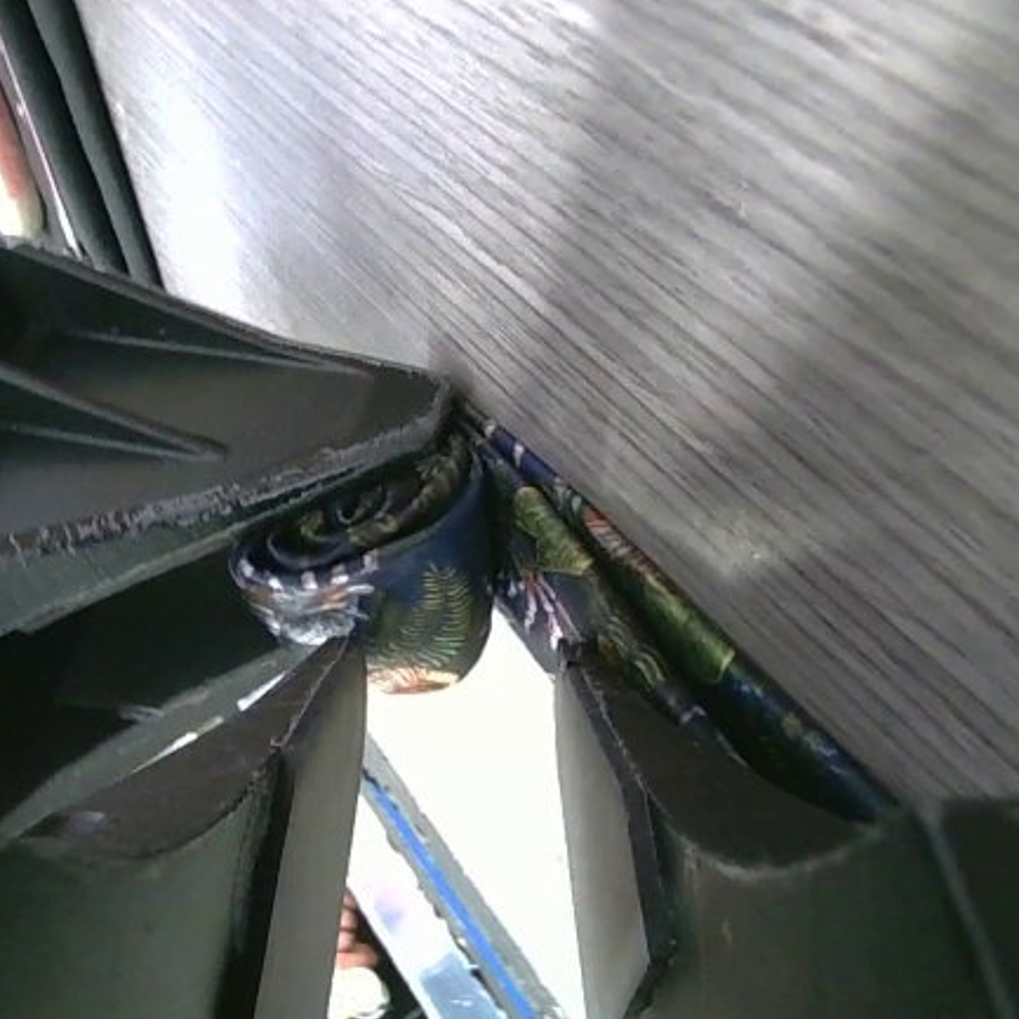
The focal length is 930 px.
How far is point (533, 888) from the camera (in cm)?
27.0
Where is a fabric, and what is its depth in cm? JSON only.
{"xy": [408, 561], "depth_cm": 14.1}
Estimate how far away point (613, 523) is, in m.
0.13
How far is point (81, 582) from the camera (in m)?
0.13
